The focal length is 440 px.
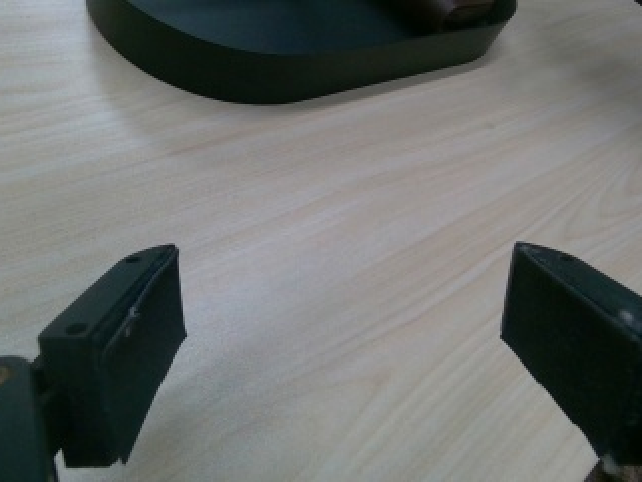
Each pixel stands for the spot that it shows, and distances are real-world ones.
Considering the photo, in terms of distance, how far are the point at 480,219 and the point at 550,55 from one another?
217 mm

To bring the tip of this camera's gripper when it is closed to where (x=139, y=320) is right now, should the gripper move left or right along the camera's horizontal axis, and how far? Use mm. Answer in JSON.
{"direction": "left", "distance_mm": 36}

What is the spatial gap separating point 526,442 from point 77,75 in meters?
0.236

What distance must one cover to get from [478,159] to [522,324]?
0.562ft

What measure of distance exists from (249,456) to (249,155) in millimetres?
122

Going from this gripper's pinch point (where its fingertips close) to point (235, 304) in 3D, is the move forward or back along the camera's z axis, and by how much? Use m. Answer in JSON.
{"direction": "forward", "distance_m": 0.041}

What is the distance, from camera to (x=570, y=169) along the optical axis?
27.2cm

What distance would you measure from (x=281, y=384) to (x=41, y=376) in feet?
0.300

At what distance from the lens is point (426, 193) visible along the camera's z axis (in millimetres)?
218

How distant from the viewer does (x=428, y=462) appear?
14.7 cm

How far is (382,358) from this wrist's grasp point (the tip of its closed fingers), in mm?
63

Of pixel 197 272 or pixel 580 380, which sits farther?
pixel 197 272

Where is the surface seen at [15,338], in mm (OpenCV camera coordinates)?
(-92, 29, 126)

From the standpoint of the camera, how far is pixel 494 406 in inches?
6.55

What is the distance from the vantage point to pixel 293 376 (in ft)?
0.485

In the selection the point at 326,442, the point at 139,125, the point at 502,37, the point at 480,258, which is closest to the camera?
the point at 326,442

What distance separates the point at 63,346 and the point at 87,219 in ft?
0.348

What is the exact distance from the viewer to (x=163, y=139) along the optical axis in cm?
18.3

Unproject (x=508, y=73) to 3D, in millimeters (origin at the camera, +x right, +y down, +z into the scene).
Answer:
(133, -119, 314)

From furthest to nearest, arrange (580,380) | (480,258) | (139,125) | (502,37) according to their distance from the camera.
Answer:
(502,37)
(480,258)
(139,125)
(580,380)

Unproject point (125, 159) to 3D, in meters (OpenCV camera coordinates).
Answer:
(-0.079, -0.033, 0.172)

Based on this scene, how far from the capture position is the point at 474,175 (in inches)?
9.38

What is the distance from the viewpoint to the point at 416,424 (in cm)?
15.3

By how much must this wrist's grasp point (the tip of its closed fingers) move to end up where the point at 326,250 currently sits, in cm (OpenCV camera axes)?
(-0.2, -0.4, 6.6)

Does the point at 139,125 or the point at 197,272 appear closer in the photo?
the point at 197,272

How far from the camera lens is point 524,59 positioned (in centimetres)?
33.5
